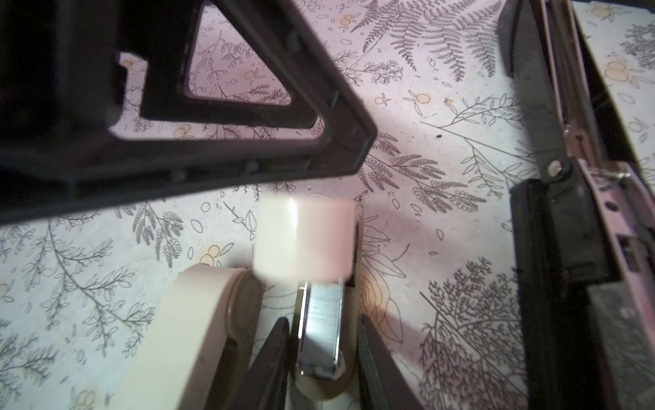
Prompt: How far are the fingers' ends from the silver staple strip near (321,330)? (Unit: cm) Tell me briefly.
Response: 1.6 centimeters in a straight line.

